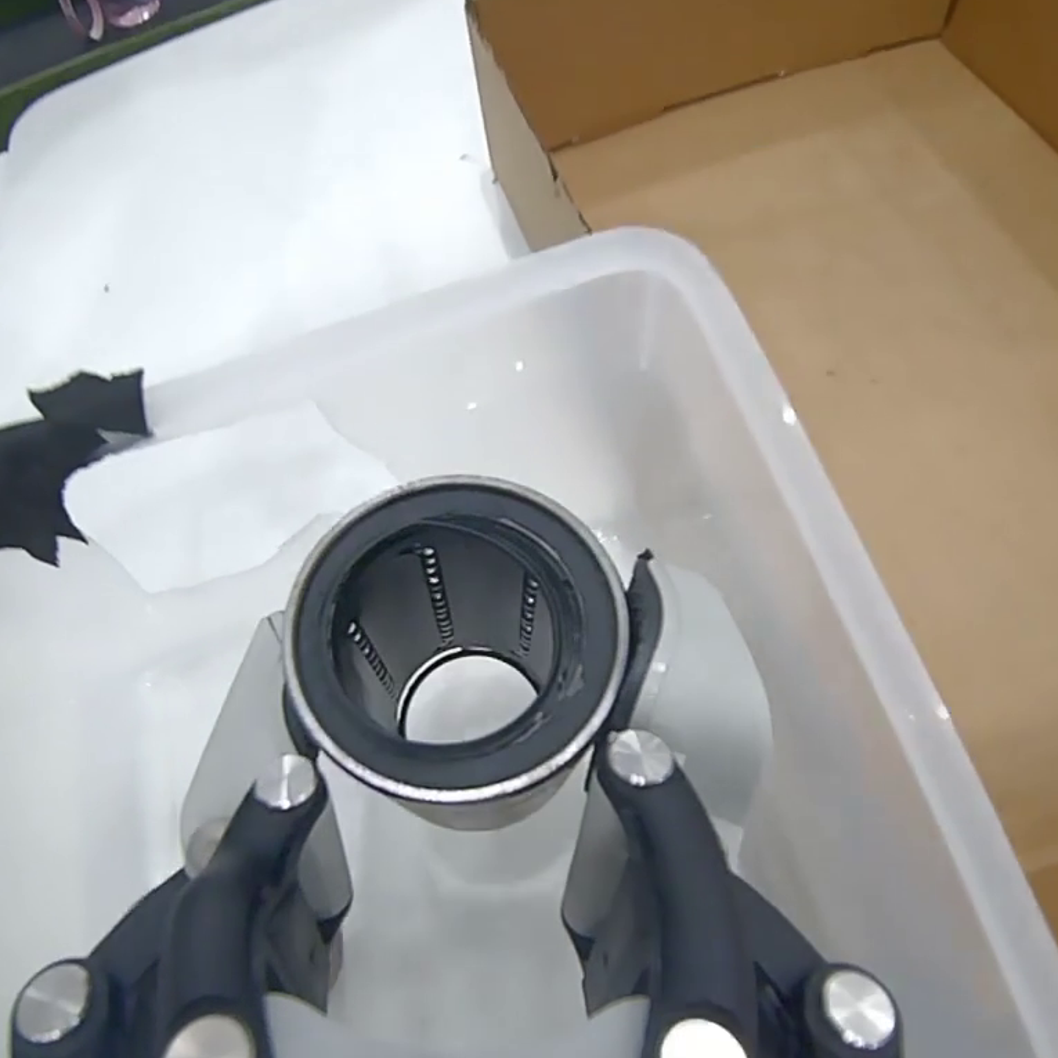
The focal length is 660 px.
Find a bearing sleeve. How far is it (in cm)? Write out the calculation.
Location: (457, 771)
Endpoints: (294, 585), (616, 698)
Span in the image = sqrt((616 - 294)^2 + (698 - 585)^2) = 341 px
True span: about 5.3 cm
Depth = focal length * true span / span in the image = 660 * 5.3 / 341 = 10.3 cm
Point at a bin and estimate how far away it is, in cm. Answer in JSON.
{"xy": [809, 472], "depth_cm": 10.3}
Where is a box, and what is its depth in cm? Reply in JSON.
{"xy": [1008, 367], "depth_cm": 20.3}
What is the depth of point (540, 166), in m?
0.194
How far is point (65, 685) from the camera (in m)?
0.208
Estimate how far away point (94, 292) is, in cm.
30.6
